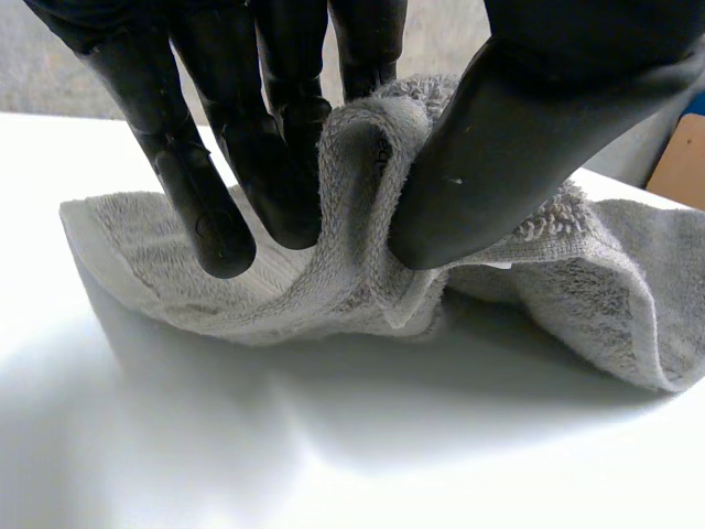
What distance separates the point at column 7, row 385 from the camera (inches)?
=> 6.6 in
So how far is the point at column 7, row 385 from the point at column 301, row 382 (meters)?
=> 0.116 m
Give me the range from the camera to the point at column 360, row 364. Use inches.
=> 8.5 in
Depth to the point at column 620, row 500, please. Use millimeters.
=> 176 mm
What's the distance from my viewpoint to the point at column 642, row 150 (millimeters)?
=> 1226 mm
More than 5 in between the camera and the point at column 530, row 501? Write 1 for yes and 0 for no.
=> 1
